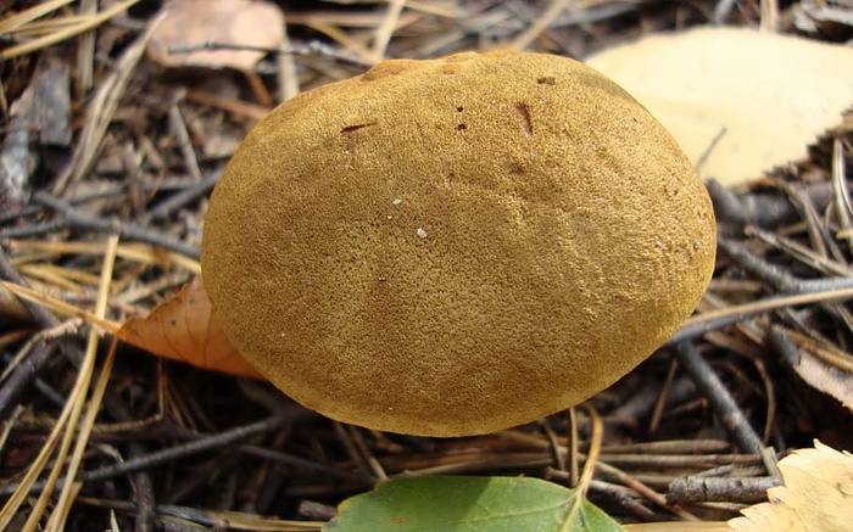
Can I get the width of the brown mushroom cap?

about 6.7 cm

Farther one, the brown fallen leaf seen at column 187, row 334 or the brown mushroom cap?

the brown fallen leaf

Could you estimate how far the dry stick seen at column 115, row 227 is from the camera?

about 18.4 cm

How far is the dry grass blade seen at column 105, row 110 from where the picture was taken?

about 20.2 cm

